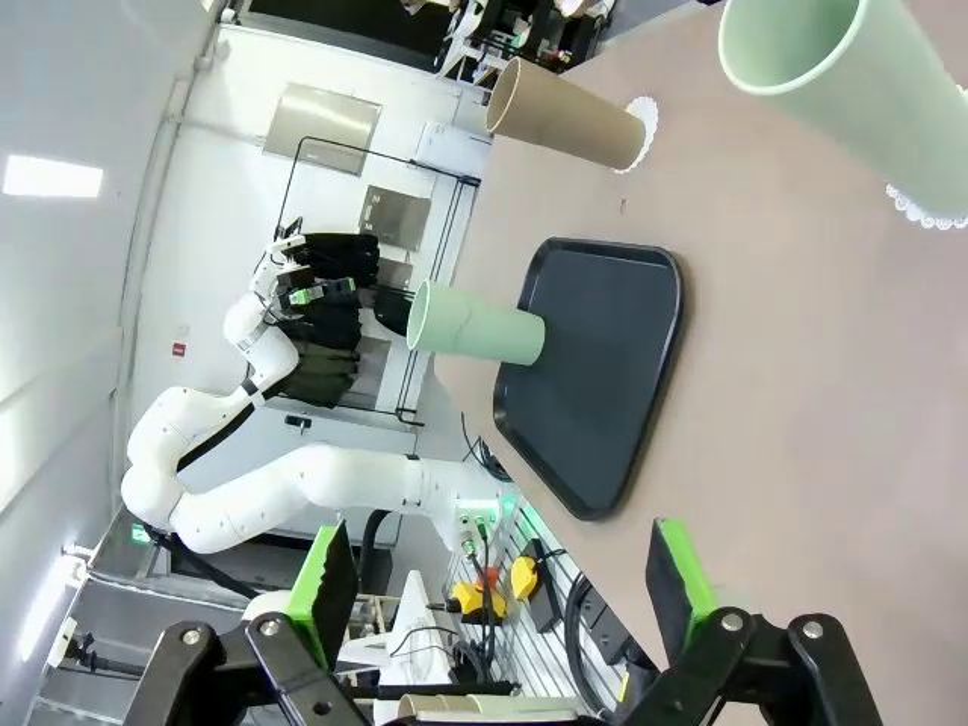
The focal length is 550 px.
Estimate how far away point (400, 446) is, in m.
4.417
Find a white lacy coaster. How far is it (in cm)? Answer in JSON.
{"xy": [643, 106], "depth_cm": 54.5}
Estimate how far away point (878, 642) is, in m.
0.218
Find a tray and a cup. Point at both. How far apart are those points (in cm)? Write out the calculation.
Tray: at (577, 412), depth: about 57.6 cm
Cup: at (451, 321), depth: about 62.2 cm
Gap in the image plane: about 16.9 cm
Depth gap = 62.2 - 57.6 = 4.6 cm
Distance = sqrt(gap in the image plane^2 + depth gap^2) = sqrt(16.9^2 + 4.6^2) = 17.5 cm
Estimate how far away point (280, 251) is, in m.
0.988
